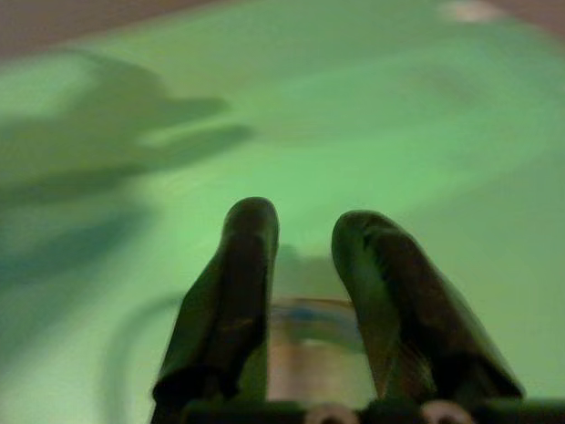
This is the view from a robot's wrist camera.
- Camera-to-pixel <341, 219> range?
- 0.101 m
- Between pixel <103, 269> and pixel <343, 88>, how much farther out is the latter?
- 0.077 m
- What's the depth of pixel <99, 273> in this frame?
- 0.152 m
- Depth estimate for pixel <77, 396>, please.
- 0.125 m
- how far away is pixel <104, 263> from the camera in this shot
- 0.154 m
